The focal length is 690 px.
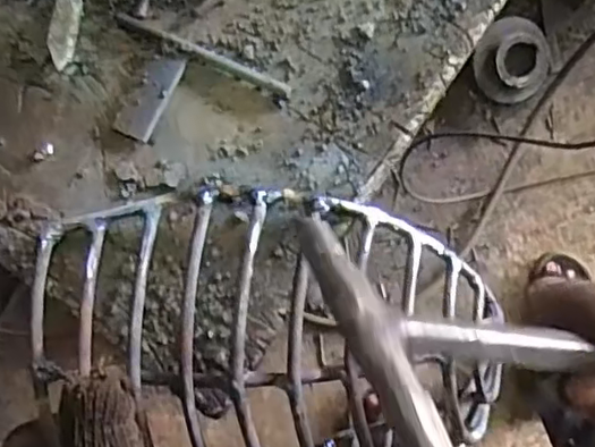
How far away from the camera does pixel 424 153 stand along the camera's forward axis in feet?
3.870

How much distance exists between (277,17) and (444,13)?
7.3 centimetres

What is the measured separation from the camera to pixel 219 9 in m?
0.308

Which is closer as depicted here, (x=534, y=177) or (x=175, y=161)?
(x=175, y=161)

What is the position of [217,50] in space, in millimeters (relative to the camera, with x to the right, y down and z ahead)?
(-36, -76, 303)

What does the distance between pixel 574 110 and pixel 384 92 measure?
0.992 m

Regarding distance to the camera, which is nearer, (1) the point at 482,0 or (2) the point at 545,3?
(1) the point at 482,0

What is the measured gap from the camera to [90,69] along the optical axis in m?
0.308

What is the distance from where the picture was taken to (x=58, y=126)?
30.4 cm

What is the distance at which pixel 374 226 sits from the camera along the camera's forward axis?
0.924 feet

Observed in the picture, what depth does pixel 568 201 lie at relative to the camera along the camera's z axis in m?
1.158

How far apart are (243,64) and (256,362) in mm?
128

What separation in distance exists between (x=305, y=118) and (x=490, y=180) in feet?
3.082

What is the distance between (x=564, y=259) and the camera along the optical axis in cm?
112.8

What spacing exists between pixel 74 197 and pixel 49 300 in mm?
45

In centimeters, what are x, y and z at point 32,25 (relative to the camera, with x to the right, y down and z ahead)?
(-12.2, -9.1, 31.5)

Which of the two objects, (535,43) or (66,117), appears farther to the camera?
(535,43)

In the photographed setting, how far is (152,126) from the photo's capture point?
0.300 metres

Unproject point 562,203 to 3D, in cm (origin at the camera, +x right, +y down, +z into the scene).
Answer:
(44.3, -3.3, 115.7)

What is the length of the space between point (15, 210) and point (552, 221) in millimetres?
1020

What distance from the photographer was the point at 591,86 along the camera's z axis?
117.3 centimetres
